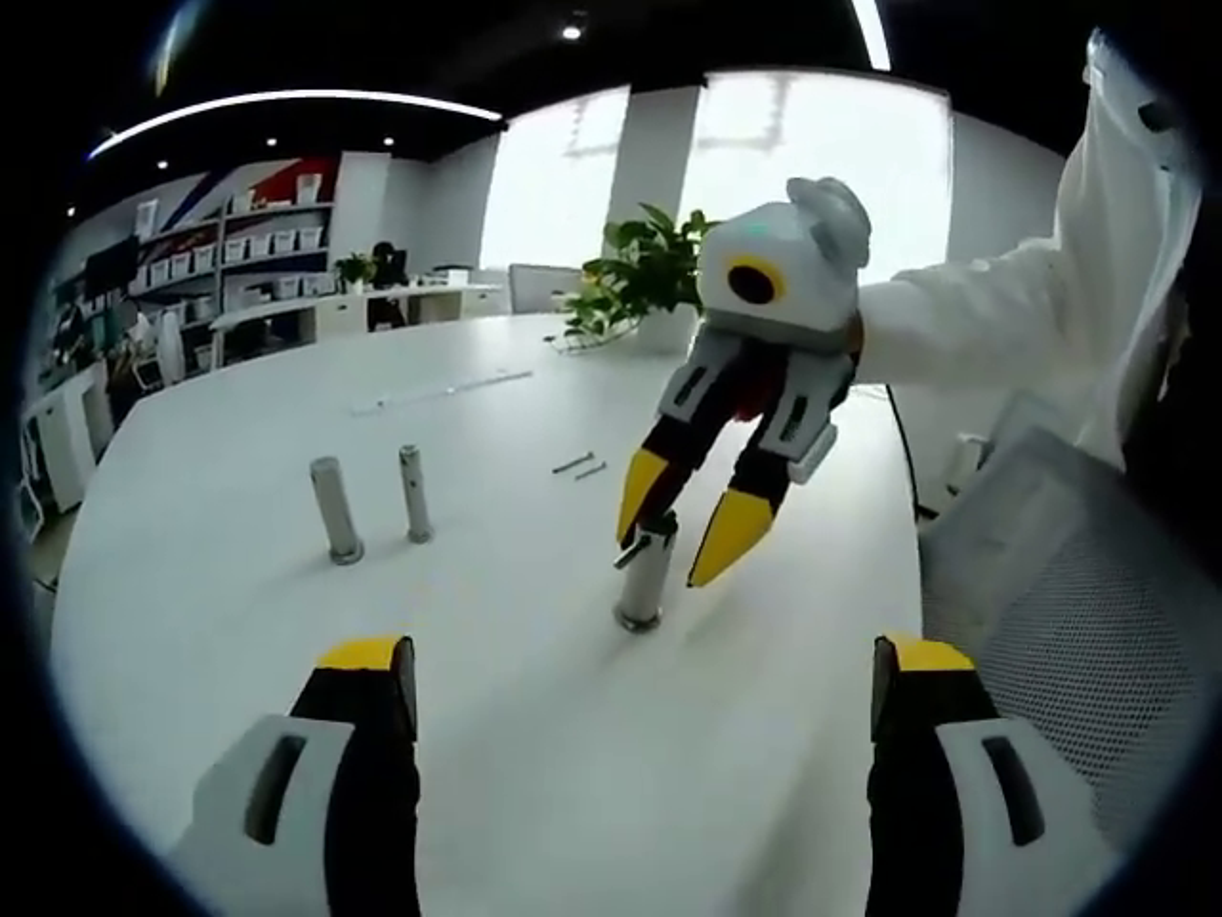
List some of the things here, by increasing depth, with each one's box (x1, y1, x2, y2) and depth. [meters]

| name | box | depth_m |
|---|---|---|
| green potted plant | [567, 203, 716, 352] | 0.838 |
| gray mesh chair | [508, 264, 582, 315] | 1.654 |
| green potted plant | [334, 252, 374, 294] | 2.345 |

